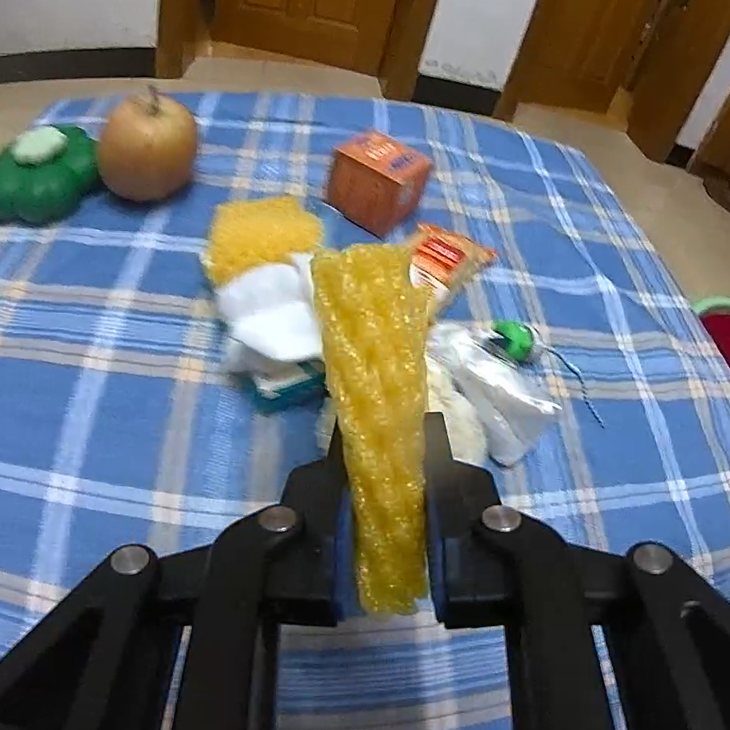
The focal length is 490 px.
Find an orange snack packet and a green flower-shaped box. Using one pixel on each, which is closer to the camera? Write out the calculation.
Orange snack packet: at (449, 259), depth: about 27.6 cm
Green flower-shaped box: at (41, 176), depth: about 24.0 cm
Compare the depths: 24.0 < 27.6
Closer to the camera: green flower-shaped box
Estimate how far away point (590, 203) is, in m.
0.415
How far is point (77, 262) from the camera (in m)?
0.235
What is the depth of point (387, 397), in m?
0.103
